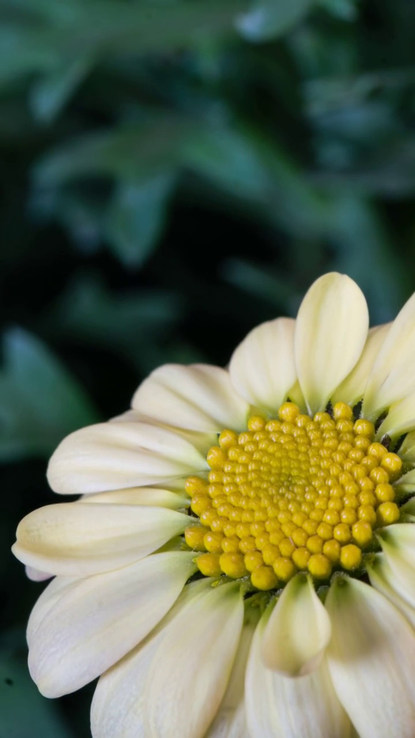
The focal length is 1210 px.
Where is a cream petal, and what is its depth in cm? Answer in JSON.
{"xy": [93, 535], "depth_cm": 9.0}
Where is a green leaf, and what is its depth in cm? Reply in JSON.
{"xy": [120, 151], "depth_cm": 16.8}
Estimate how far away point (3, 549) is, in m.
0.149
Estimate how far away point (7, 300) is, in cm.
19.3
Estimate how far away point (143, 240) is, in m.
0.171
